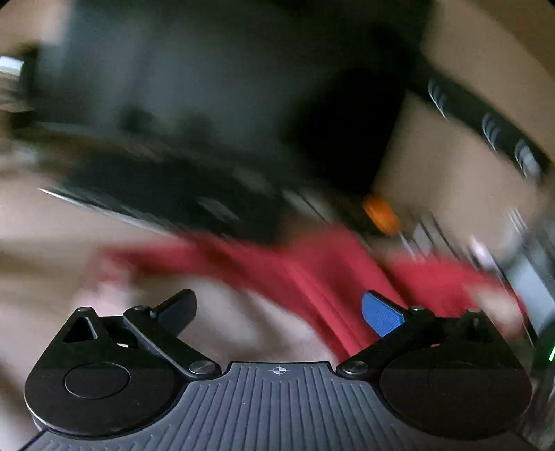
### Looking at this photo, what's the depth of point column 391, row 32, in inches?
roughly 11.2 inches

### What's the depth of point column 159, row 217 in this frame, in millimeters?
roughly 333 millimeters

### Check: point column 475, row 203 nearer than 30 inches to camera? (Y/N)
Y

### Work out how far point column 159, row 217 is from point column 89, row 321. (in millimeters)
roughly 283 millimeters

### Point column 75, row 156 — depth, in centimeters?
roughly 34.9 centimeters

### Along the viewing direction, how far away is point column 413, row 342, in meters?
roughly 0.071 meters

